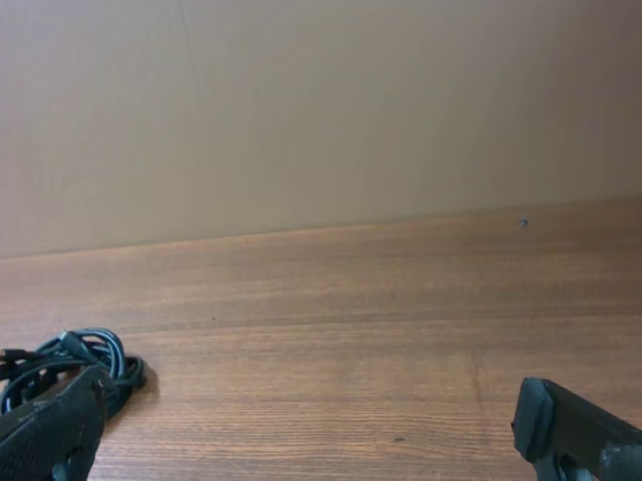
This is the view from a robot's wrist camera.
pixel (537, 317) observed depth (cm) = 39.3
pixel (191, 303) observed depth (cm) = 50.2
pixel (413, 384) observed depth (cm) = 34.3
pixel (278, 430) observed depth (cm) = 32.1
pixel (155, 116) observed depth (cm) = 59.6
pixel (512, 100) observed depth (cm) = 54.5
